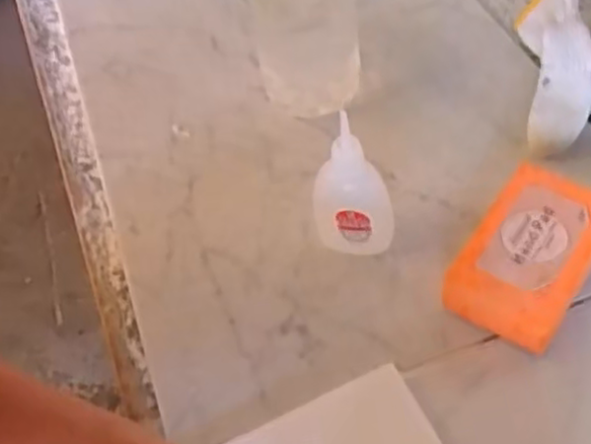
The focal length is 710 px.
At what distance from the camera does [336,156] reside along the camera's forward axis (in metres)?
0.353

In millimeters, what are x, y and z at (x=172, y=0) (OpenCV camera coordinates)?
(-101, -182, 595)

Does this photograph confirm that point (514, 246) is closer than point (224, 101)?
Yes

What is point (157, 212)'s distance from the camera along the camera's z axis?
1.433ft

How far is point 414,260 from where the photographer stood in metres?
0.395

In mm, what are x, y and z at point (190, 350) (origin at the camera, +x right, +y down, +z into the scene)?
(-55, 68, 373)

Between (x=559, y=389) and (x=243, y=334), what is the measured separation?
0.163 meters

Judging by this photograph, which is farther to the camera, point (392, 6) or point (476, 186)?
point (392, 6)

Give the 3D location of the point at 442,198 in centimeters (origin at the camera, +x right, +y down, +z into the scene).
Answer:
(8.9, -1.4, 42.5)

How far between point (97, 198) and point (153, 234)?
62mm

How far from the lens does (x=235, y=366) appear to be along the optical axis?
36.2 centimetres

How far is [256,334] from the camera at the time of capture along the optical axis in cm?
37.6

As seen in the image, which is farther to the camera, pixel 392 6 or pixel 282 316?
pixel 392 6

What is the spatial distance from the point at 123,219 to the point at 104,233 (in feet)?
0.057

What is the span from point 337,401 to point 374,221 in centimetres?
9.9

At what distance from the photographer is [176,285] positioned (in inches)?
15.90

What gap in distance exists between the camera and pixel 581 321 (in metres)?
0.358

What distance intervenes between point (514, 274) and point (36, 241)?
1442 mm

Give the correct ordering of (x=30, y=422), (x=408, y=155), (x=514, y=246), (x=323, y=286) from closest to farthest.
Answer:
(x=30, y=422) → (x=514, y=246) → (x=323, y=286) → (x=408, y=155)

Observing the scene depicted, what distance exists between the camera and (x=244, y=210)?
427mm

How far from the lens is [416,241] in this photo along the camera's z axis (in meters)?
0.404

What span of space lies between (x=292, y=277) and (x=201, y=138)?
0.134 m

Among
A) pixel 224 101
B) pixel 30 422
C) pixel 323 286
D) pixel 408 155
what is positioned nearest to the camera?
pixel 30 422
